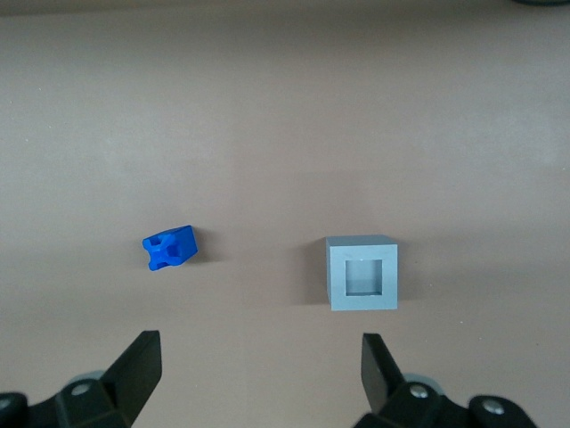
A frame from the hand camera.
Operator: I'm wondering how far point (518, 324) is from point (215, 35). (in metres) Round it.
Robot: Around 0.65 m, point to point.
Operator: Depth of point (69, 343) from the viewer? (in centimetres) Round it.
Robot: About 57 cm from the camera.
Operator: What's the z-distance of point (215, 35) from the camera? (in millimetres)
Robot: That's 510 mm.
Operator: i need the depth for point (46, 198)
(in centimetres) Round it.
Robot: 54 cm.
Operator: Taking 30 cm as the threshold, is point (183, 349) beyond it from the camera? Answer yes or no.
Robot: yes
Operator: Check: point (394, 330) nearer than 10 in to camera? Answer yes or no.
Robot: no
